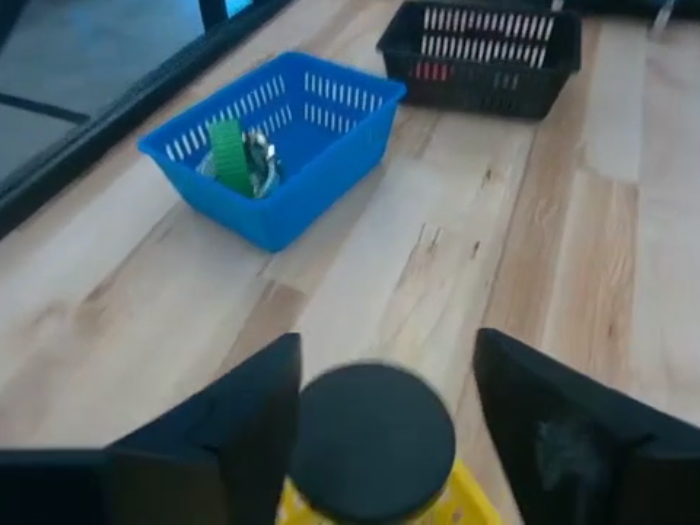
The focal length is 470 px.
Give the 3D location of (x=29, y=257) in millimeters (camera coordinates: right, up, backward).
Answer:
(-215, 3, -314)

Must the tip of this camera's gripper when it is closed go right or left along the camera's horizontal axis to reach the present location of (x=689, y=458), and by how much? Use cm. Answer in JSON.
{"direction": "right", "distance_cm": 2.5}

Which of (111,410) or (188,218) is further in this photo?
(188,218)

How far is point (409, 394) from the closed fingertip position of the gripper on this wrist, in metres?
0.03

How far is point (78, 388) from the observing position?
249mm

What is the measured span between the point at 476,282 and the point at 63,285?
0.26 meters

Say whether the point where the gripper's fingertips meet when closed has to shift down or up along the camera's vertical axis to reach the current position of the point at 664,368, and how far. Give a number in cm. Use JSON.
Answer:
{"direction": "down", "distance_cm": 3.5}

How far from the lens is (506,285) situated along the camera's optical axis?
283mm

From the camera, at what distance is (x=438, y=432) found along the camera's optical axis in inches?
4.90

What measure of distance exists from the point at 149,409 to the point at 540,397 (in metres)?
0.22

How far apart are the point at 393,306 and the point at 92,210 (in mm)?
232

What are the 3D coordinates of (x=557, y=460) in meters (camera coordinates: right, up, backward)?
(0.032, -0.030, -0.072)

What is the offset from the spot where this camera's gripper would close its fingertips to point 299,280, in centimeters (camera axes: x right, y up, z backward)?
(-4.1, 0.9, -18.3)

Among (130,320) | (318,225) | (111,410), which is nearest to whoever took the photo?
(111,410)

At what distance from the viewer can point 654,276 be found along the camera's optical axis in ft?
0.92

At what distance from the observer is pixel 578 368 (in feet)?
0.80

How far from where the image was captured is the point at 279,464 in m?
0.08

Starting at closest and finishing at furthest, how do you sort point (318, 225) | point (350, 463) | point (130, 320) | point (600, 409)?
point (600, 409) < point (350, 463) < point (130, 320) < point (318, 225)

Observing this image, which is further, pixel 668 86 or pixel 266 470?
pixel 668 86

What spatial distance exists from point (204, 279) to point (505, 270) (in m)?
0.19

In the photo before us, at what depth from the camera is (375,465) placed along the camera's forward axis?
11.9 cm

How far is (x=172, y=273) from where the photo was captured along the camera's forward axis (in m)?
0.30

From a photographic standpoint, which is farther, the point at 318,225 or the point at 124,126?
the point at 124,126

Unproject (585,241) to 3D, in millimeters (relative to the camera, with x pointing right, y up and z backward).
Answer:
(152, 14, -303)

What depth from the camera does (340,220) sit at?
0.33m

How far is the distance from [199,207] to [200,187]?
1.81 inches

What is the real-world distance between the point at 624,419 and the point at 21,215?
0.39 meters
